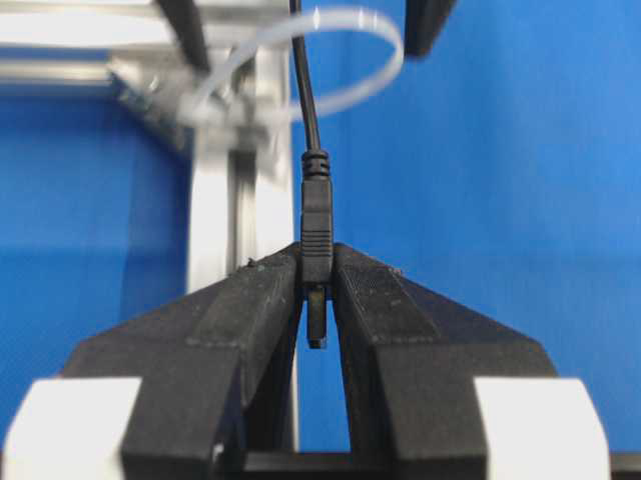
the spot at pixel (x=333, y=347) vs the spot at pixel (x=459, y=450) farther ... spot at pixel (x=333, y=347)
measured depth of the spot at pixel (x=478, y=308) (centimeters) ... 20.6
the spot at pixel (x=241, y=109) farther than the spot at pixel (x=262, y=282) by (centimeters) ... 7.7
the spot at pixel (x=535, y=53) depth from viewpoint (centimeters) ... 25.4
sensor-to-spot at pixel (x=390, y=393) distance (centimeters) ... 6.7
